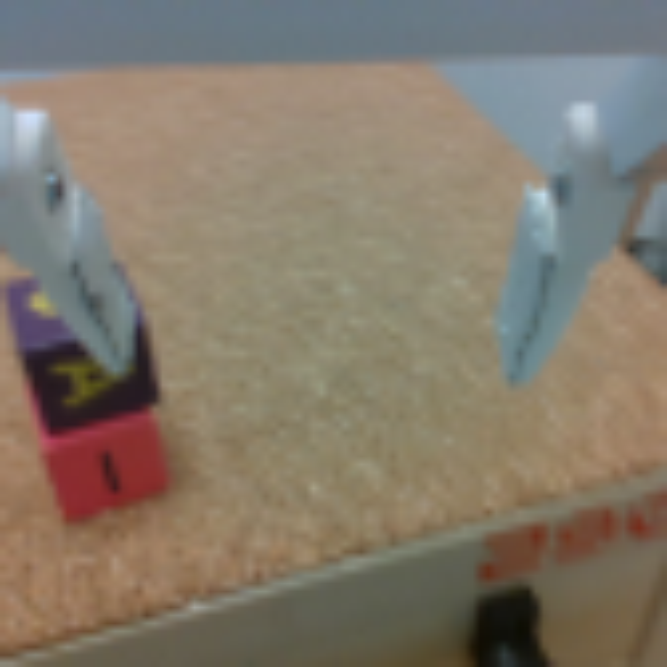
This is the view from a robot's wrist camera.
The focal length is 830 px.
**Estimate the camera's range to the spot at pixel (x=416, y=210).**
408 mm

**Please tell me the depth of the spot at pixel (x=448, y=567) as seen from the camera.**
279 mm

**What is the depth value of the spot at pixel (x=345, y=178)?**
434 mm

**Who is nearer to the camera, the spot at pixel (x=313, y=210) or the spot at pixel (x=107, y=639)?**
the spot at pixel (x=107, y=639)

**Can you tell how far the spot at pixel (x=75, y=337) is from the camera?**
235 mm

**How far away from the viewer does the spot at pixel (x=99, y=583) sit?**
254 mm

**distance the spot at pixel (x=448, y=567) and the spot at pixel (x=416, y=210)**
190 mm

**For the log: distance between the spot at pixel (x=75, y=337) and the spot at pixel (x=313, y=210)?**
196 mm

